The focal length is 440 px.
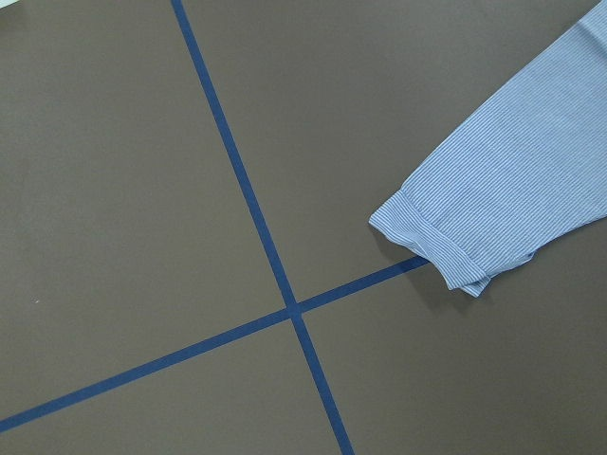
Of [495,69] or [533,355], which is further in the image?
[495,69]

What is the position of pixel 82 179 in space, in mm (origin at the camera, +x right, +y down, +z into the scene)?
(-212, -48, 422)

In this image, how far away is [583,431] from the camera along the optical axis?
1.232 ft

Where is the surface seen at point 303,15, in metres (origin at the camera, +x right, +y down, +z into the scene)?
(-0.001, -0.213, 0.438)

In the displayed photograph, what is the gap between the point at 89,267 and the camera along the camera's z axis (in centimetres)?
41.0

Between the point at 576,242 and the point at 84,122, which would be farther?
the point at 84,122

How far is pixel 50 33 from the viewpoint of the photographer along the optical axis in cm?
44.4

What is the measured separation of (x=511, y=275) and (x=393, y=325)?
0.116 meters

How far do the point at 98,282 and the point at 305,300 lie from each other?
7.59 inches

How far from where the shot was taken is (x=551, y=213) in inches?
15.75

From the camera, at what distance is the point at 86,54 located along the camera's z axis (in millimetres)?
440

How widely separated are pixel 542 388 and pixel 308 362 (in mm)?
204

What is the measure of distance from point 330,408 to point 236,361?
0.092m

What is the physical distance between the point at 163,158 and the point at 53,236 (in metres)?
0.126

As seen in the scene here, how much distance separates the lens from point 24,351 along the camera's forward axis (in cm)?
40.2

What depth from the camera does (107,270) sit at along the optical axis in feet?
1.342

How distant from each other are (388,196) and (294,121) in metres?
0.115

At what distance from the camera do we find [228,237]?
1.344 ft

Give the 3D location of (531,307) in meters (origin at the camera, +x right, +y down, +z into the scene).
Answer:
(0.203, 0.069, 0.392)

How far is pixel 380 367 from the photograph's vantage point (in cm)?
38.9

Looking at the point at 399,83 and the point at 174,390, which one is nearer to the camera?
the point at 174,390
